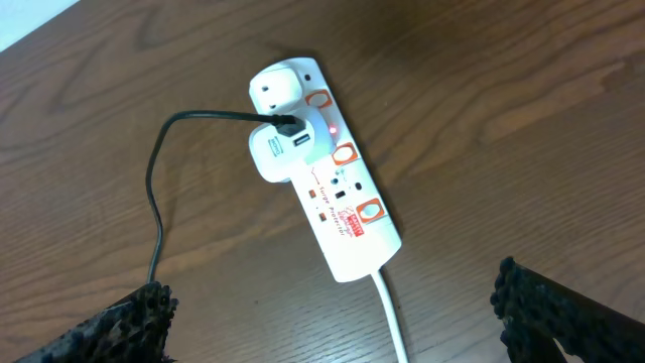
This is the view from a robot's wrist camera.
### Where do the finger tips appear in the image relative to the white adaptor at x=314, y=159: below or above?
below

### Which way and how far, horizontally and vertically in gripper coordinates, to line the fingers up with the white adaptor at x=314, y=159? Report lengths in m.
0.005 m to the left, 0.023 m down

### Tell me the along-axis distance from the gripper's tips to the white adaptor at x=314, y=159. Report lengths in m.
0.174 m

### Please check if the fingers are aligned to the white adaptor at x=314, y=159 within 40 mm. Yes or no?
yes

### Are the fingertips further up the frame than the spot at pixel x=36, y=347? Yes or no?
yes

